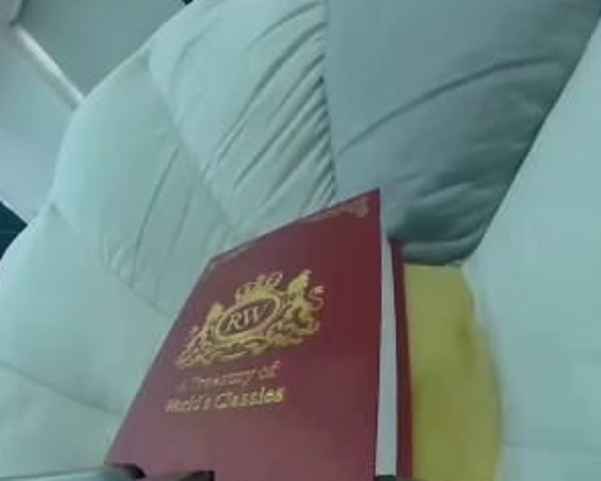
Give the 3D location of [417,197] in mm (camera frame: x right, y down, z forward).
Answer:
(86, -34, 227)

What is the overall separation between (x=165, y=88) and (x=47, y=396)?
1.349 ft

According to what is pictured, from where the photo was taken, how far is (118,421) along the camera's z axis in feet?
0.937

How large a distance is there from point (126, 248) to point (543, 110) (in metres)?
0.422

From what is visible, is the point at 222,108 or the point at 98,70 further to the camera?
the point at 98,70

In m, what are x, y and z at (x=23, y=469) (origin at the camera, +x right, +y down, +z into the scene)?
(-0.321, 0.235, 0.205)

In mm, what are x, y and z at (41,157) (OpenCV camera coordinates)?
(-2599, -1005, 2649)

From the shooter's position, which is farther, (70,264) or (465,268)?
(70,264)

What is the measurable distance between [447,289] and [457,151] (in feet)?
0.316

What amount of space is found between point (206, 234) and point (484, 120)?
0.290 meters

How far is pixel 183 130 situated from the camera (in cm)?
34.6

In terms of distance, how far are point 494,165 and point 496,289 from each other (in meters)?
0.084

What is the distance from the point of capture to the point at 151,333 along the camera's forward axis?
13.60 inches

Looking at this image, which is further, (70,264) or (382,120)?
(70,264)

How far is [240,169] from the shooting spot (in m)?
0.325

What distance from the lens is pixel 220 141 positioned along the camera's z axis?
32.8 cm

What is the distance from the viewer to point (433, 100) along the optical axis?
207mm

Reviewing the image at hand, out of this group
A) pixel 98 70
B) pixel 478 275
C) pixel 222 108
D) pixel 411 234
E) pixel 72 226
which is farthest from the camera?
pixel 98 70

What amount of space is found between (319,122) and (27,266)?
1.419 ft

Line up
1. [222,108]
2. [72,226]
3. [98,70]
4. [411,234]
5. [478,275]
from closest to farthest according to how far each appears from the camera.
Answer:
1. [478,275]
2. [411,234]
3. [222,108]
4. [72,226]
5. [98,70]

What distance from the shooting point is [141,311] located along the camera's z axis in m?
0.353

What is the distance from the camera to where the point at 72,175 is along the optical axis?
379mm

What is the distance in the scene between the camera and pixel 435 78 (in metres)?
0.204
